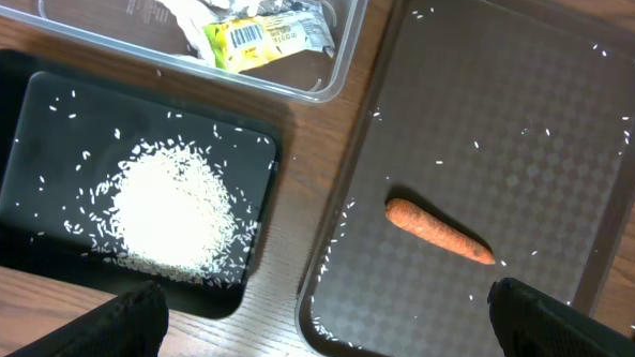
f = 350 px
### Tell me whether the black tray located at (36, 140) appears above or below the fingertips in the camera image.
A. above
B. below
A. above

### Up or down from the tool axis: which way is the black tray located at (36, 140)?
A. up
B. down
B. down

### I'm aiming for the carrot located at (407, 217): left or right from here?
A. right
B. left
A. right

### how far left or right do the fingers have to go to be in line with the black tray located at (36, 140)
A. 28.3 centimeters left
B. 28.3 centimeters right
A. 28.3 centimeters left

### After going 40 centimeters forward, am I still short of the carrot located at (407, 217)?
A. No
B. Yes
A. No

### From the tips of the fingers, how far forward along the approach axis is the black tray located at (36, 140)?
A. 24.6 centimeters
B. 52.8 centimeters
A. 24.6 centimeters

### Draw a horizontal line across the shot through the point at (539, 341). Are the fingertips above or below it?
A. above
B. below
A. above

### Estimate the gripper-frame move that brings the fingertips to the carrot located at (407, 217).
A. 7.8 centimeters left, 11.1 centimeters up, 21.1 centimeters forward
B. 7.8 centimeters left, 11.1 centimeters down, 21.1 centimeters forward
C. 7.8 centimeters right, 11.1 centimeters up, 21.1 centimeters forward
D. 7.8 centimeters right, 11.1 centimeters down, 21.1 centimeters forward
D. 7.8 centimeters right, 11.1 centimeters down, 21.1 centimeters forward

